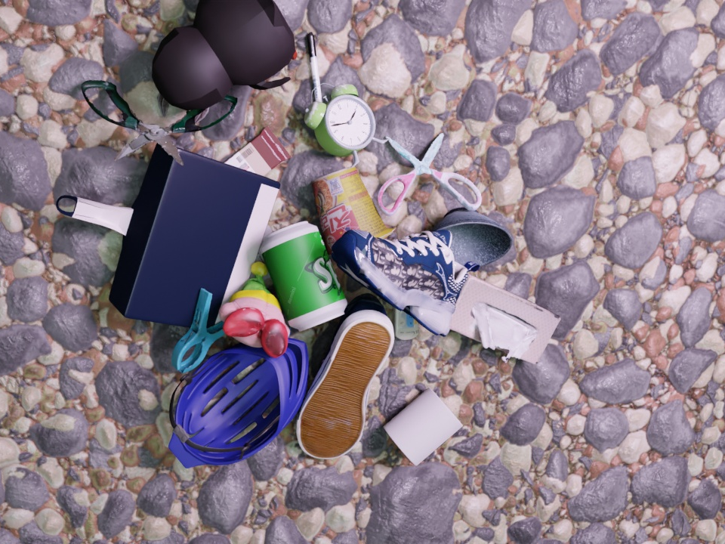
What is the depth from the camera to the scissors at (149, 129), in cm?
92.0
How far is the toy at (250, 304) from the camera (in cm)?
96.7
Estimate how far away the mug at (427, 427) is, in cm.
110.6
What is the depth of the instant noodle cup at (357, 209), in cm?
99.9
